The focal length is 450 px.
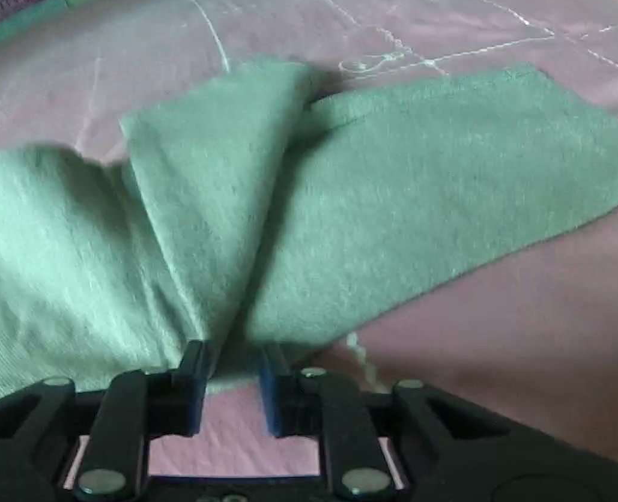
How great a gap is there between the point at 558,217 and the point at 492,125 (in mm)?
80

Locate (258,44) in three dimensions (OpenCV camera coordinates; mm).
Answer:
(-47, -218, 435)

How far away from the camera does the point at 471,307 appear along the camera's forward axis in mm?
172

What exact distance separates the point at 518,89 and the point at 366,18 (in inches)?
9.10

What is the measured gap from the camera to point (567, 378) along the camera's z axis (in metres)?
0.14

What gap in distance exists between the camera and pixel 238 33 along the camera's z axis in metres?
0.48

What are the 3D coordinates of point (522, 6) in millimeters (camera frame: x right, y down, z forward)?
(257, -275, 419)

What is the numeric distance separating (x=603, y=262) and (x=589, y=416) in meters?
0.08

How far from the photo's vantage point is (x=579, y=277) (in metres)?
0.17

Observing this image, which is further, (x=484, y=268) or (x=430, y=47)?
(x=430, y=47)

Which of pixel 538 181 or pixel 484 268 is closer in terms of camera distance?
pixel 484 268

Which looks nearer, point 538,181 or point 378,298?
point 378,298

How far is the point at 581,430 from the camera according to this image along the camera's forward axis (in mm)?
129

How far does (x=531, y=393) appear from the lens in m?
0.14

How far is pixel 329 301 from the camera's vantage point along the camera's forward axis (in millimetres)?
182

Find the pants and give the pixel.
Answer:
(187, 213)

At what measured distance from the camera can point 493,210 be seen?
204mm

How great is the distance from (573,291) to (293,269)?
12.4 centimetres
